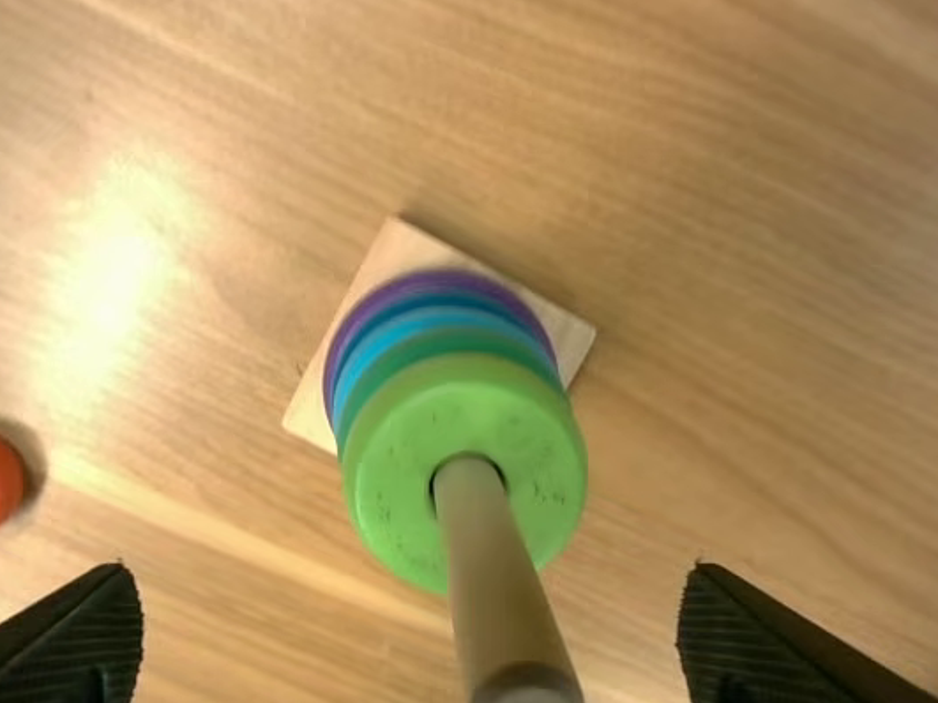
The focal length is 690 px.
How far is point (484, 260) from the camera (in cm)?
25.2
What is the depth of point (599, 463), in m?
0.27
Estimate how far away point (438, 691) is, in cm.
29.1
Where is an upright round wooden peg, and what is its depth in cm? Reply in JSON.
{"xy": [513, 634], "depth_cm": 9.1}
